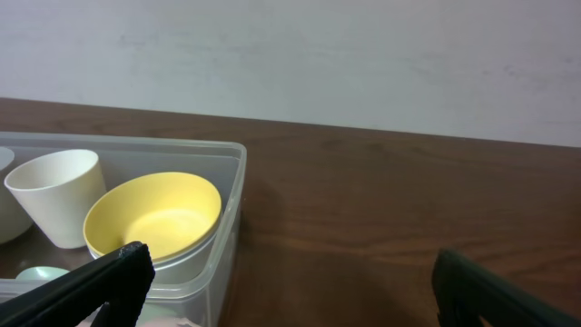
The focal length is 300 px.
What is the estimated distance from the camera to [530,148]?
1.833ft

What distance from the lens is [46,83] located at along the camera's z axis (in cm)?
62.7

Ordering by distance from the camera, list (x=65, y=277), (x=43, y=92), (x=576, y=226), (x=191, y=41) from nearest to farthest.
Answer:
(x=65, y=277), (x=576, y=226), (x=191, y=41), (x=43, y=92)

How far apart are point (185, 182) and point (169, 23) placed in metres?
0.369

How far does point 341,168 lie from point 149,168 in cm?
28.1

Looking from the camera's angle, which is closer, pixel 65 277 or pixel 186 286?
pixel 65 277

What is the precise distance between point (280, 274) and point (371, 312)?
9.1cm

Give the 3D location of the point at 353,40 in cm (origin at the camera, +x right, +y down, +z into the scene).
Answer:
(11.6, -21.4, 51.7)

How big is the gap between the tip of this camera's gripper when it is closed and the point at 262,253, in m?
0.231

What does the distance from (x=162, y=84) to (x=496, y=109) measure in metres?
0.653

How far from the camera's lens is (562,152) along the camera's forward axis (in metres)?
0.549

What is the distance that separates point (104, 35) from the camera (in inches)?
22.03

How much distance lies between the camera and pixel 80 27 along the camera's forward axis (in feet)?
1.828

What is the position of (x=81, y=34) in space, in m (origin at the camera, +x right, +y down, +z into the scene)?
(-0.400, -0.246, 0.564)

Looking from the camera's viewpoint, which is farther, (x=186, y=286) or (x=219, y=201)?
(x=219, y=201)

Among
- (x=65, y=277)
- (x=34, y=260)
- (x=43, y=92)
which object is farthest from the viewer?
(x=43, y=92)

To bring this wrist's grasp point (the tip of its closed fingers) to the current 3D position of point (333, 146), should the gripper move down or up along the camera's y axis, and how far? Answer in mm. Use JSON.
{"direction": "up", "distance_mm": 63}

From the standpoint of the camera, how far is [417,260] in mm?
315

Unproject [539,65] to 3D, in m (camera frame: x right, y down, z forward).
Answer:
(0.435, -0.167, 0.504)

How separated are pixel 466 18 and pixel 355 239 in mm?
416

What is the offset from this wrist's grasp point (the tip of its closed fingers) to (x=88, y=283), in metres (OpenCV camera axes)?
(-0.046, -0.007, -0.027)

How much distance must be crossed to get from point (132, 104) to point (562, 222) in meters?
0.759

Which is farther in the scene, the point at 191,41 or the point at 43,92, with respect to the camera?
the point at 43,92

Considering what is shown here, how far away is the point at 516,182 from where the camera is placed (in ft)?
1.487

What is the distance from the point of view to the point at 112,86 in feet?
2.010

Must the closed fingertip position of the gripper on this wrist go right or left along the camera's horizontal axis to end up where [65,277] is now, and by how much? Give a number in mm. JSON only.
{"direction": "left", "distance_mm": 51}

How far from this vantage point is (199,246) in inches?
9.66
